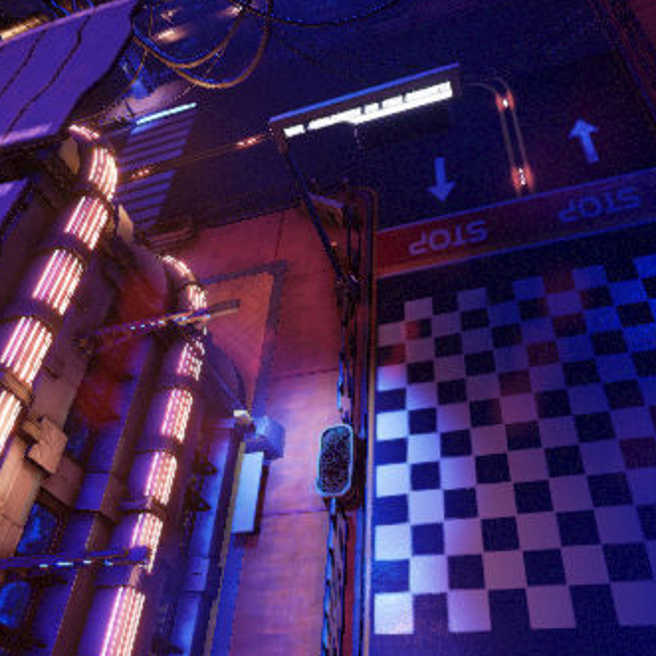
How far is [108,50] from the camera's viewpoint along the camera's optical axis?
8946mm

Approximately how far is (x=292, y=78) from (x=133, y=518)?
98.3ft

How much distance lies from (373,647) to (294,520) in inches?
161

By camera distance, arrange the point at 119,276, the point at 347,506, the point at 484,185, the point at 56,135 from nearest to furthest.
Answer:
the point at 56,135
the point at 119,276
the point at 347,506
the point at 484,185

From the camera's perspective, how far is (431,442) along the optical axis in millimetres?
18078

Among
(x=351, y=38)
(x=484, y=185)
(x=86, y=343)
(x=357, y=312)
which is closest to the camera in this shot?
(x=86, y=343)

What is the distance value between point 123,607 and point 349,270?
14.8 m

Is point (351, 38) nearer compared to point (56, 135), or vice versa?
point (56, 135)

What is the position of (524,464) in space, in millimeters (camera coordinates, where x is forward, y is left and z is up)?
(16715, -5184, -3649)

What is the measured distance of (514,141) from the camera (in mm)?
26125

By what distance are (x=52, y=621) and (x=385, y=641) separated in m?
7.56

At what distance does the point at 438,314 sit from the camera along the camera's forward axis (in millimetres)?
21262

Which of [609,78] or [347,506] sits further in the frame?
[609,78]

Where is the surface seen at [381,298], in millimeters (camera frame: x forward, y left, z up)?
(22671, -1895, 1014)

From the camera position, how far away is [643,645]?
1317 centimetres

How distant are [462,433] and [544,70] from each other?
1899 cm

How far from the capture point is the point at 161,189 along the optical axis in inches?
1322

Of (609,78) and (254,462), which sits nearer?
(254,462)

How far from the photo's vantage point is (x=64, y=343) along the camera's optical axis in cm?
1318

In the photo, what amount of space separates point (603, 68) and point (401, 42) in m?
12.0

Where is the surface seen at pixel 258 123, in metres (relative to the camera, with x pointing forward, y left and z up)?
(34.74, 3.78, 10.98)

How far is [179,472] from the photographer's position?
54.0ft

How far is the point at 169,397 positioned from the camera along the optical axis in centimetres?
1571
